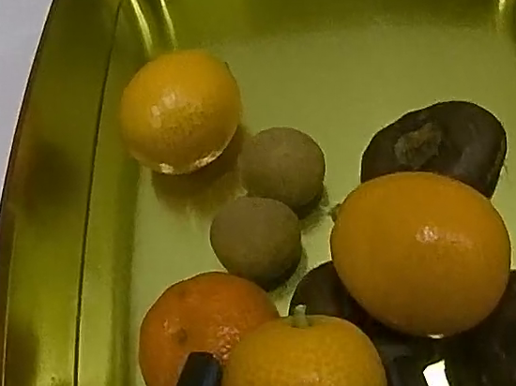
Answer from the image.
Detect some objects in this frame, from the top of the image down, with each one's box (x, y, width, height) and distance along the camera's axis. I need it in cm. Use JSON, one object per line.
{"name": "dark brown round fruit", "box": [360, 101, 147, 96], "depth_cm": 14.0}
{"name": "small brown round fruit", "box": [239, 127, 87, 85], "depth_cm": 15.6}
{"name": "small brown round fruit", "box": [210, 196, 91, 93], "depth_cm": 14.9}
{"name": "dark brown round fruit", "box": [289, 261, 151, 102], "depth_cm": 13.6}

